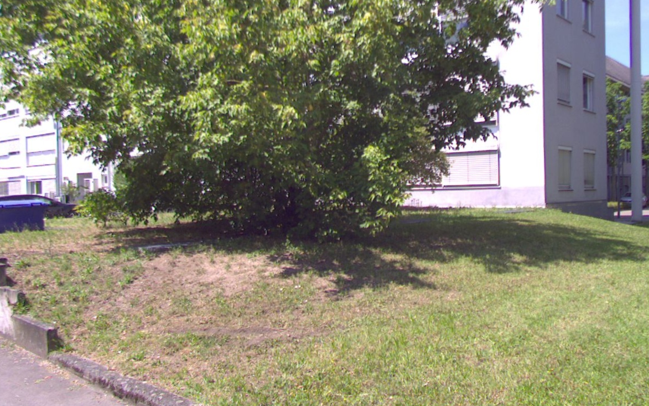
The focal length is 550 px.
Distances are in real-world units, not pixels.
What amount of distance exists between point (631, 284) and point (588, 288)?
0.59 meters

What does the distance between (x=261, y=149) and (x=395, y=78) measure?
2.03 m

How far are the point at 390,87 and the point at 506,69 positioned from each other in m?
1.78

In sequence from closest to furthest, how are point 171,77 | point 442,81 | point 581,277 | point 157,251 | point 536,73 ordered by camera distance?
point 581,277 → point 157,251 → point 171,77 → point 442,81 → point 536,73

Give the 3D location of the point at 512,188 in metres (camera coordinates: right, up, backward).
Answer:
(6.63, 0.49, -19.21)

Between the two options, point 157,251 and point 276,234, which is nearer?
point 157,251

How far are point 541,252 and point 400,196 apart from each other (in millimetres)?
2344

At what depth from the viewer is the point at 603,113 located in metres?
22.9

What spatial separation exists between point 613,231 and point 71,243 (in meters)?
10.5

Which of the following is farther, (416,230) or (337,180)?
(416,230)

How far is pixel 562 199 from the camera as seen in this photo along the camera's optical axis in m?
19.6

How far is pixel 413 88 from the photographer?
8764 millimetres

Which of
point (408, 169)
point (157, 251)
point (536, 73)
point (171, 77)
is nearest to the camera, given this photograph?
point (157, 251)

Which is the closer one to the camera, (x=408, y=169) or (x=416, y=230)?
(x=408, y=169)

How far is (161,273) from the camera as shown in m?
6.59

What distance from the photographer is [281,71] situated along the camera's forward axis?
6933mm

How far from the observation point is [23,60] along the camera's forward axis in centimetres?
765

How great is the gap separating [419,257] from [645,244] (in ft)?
14.8

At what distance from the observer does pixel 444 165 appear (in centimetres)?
1751

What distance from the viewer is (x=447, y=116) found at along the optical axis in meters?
8.57

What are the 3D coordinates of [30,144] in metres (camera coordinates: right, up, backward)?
(-21.38, 4.12, -40.96)

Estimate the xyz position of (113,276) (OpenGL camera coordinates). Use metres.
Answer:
(-2.45, -0.83, -6.53)

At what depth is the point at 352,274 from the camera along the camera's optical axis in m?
6.55
